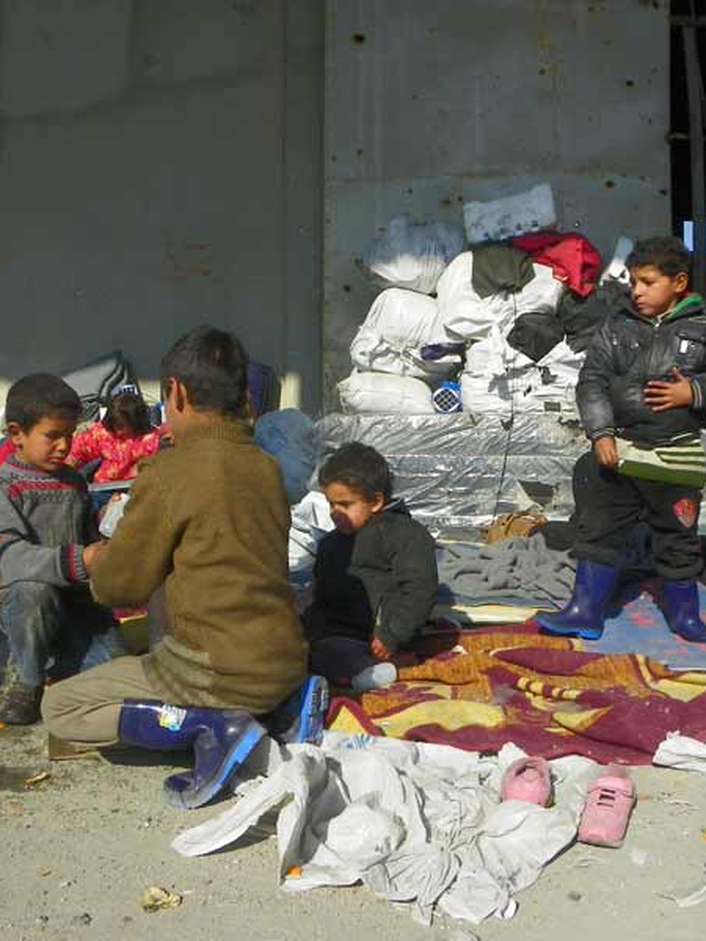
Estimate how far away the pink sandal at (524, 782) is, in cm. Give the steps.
Edges: (501, 782), (553, 781)
Actual size ≈ 13.1 cm
Size in pixels = √((553 - 501)² + (782 - 781)²) = 52 px
Focal length ≈ 1130 px
Distance from the camera = focal length × actual size / size in pixels = 1130 × 13.1 / 52 = 284.7 cm
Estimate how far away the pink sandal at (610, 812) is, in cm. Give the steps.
Edges: (618, 766), (595, 846)
Actual size ≈ 20.2 cm
Size in pixels = √((618 - 595)² + (846 - 766)²) = 83 px
Distance from the camera = focal length × actual size / size in pixels = 1130 × 20.2 / 83 = 275.0 cm
